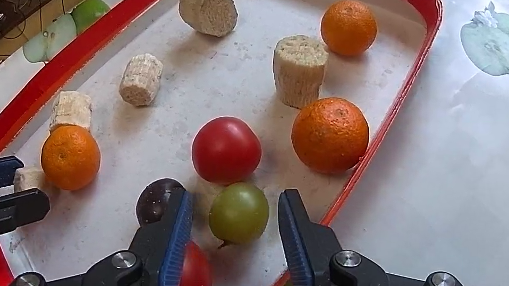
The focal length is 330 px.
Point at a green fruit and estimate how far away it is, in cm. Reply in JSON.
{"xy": [238, 213], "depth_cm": 12.5}
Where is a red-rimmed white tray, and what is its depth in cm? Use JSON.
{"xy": [399, 99], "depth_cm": 14.2}
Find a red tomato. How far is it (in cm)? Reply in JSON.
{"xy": [195, 277], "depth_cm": 11.5}
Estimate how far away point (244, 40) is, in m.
0.221
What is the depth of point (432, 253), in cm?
12.0
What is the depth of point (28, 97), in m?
0.203
